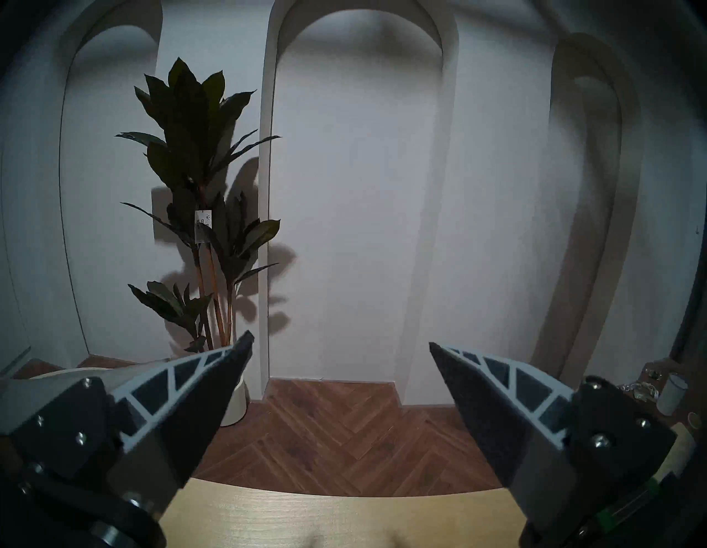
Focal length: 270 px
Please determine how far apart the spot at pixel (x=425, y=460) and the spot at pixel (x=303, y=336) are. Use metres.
0.91 metres
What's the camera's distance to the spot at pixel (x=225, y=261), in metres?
1.08 metres
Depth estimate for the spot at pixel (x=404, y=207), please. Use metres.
1.38 metres
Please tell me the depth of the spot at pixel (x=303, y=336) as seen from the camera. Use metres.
1.59 metres
